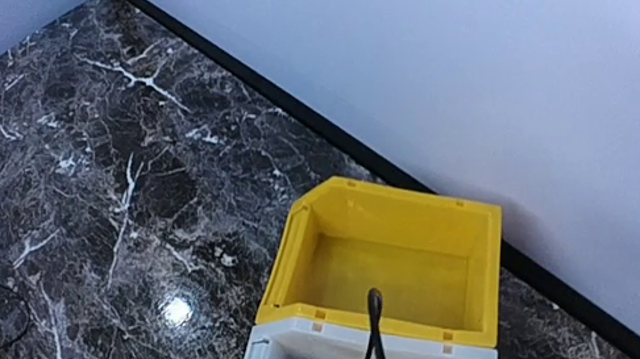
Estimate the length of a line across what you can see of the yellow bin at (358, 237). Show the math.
True size ≈ 18.0 cm
Edge pixels: (280, 248), (498, 271)
Apparent size = sqrt((498 - 280)^2 + (271 - 248)^2) = 219 px
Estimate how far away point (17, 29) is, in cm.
62.8
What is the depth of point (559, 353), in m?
0.37
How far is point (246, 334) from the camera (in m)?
0.36
